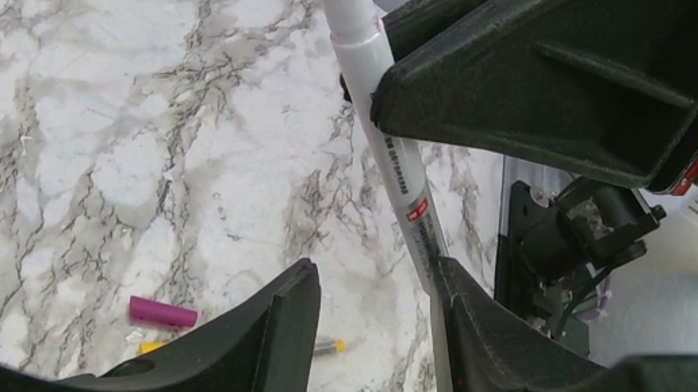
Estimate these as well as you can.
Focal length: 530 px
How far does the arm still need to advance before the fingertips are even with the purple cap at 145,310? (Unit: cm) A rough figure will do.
8 centimeters.
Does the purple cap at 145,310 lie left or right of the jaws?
Left.
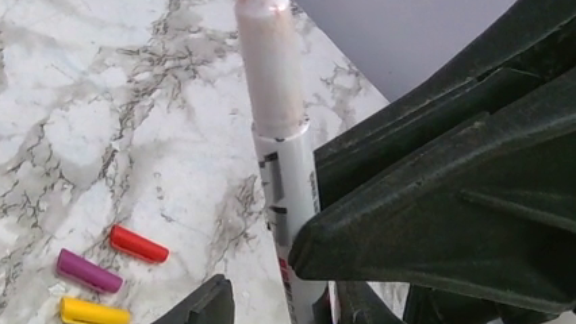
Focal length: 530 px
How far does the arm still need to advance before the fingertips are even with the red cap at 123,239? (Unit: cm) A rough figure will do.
13 centimeters.
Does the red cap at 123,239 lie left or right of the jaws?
Left.
